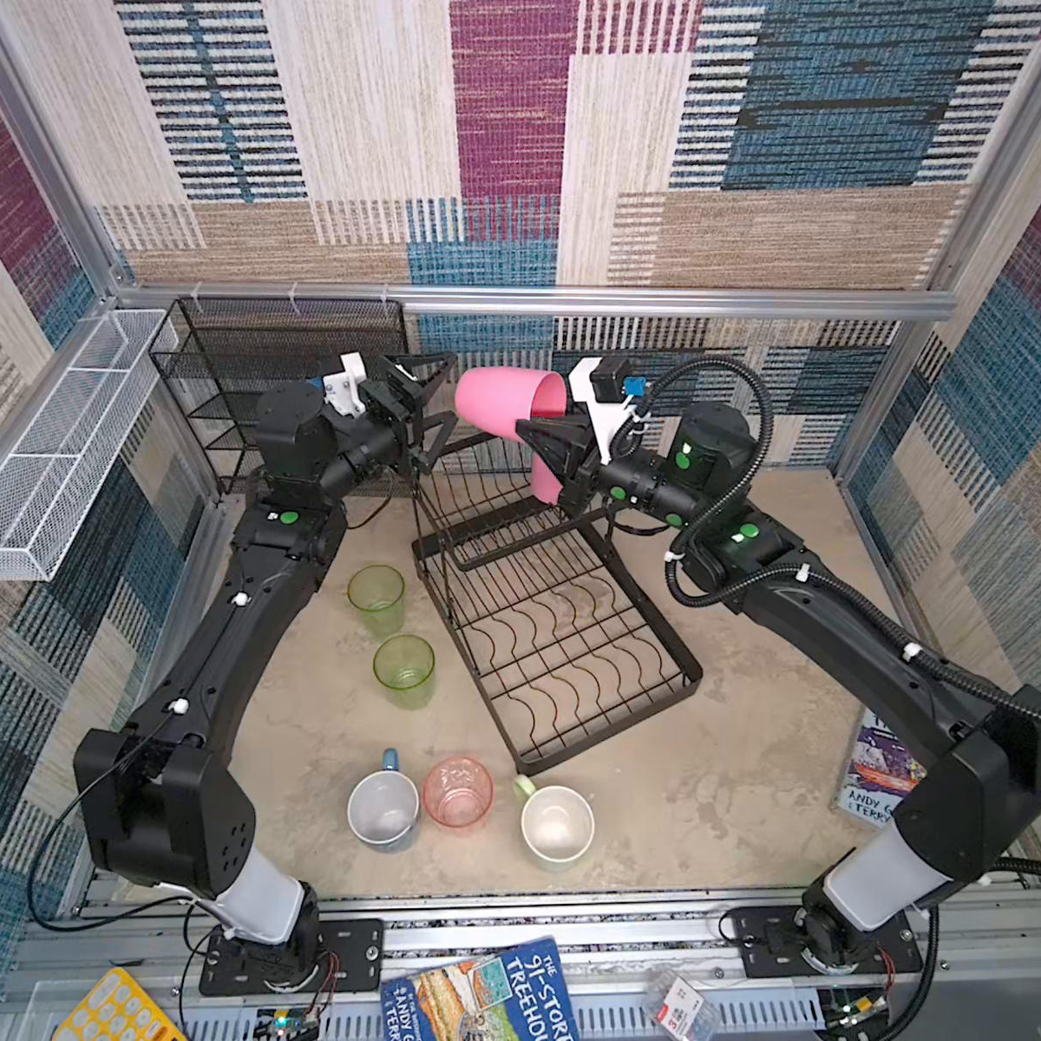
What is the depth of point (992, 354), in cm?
88.5
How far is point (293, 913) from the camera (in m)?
0.647
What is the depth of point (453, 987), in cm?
70.9
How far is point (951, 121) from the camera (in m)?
0.817
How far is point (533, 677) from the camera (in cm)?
95.9
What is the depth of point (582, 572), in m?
1.072
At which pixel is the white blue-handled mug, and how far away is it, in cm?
(383, 805), 82.9 cm
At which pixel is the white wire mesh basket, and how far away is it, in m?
(40, 487), 0.751 m
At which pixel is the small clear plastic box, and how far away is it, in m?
(677, 1005), 0.699 m
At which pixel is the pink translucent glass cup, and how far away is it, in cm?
(458, 790), 86.2 cm
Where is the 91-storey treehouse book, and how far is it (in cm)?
(512, 993), 70.3 cm
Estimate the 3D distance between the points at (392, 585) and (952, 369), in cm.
88.8
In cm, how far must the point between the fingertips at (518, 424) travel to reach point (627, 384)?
14.4
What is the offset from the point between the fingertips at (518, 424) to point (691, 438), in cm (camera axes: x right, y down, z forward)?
13.8, 3.5, -13.6
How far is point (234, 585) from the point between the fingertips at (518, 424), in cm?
31.2
